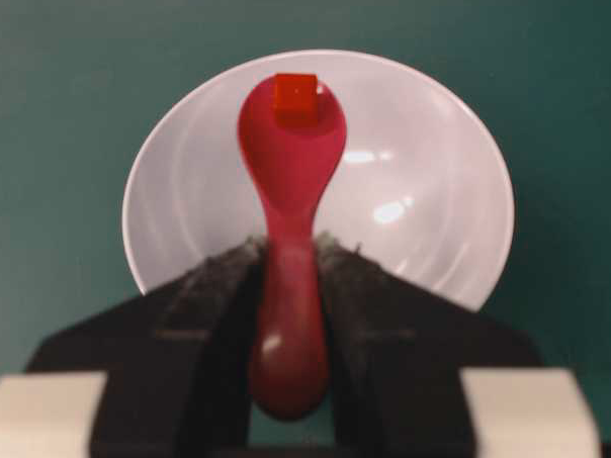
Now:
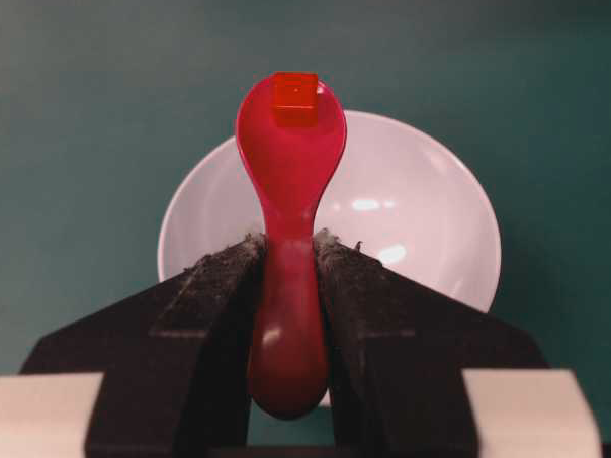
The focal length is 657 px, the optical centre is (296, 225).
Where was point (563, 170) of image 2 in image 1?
[580, 115]
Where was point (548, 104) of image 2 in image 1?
[563, 42]
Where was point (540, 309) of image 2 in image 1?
[556, 273]
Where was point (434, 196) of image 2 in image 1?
[437, 147]
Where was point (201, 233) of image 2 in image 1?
[172, 192]
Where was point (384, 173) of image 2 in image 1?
[381, 121]
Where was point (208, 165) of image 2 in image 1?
[178, 114]
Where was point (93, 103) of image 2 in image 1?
[54, 47]
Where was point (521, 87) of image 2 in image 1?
[532, 23]
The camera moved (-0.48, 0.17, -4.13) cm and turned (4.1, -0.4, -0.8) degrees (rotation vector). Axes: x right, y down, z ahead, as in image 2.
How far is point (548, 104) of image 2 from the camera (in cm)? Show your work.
In image 1: (563, 42)
Lens distortion: small
Corrected for the turn = (563, 42) rotated by (-4.1, 0.4, 0.8) degrees = (566, 95)
Shift in x = 566 - 548 = 18 px
Pixels from centre = 566 - 296 = 270 px
Depth = (focal length × move right - pixels from centre × move ahead) / shift = (657 × (-0.48) - 270 × (-4.13)) / 18 = (-315.36 - (-1115.1)) / 18 = 799.74 / 18 = 44.4 cm
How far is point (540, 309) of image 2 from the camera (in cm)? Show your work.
In image 1: (556, 273)
Lens distortion: small
Corrected for the turn = (556, 273) rotated by (-4.1, 0.4, 0.8) degrees = (562, 325)
Shift in x = 562 - 540 = 22 px
Pixels from centre = 562 - 296 = 266 px
Depth = (focal length × move right - pixels from centre × move ahead) / shift = (657 × (-0.48) - 266 × (-4.13)) / 22 = (-315.36 - (-1098.58)) / 22 = 783.22 / 22 = 35.6 cm
